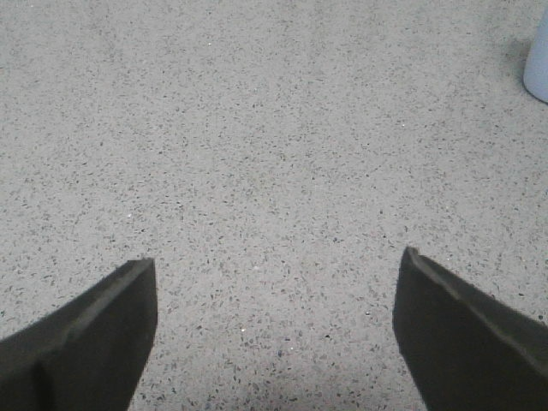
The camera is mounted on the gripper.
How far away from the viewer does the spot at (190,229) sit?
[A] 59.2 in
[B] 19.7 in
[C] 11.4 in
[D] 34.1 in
C
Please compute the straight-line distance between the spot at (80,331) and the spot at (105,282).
0.8 in
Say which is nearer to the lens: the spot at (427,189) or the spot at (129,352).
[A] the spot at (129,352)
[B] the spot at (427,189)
A
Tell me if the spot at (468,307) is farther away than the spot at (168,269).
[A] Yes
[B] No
B
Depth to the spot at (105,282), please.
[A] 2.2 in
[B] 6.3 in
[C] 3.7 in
C
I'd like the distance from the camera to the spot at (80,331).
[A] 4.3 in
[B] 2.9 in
B
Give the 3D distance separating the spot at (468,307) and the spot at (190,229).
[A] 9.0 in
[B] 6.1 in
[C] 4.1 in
A
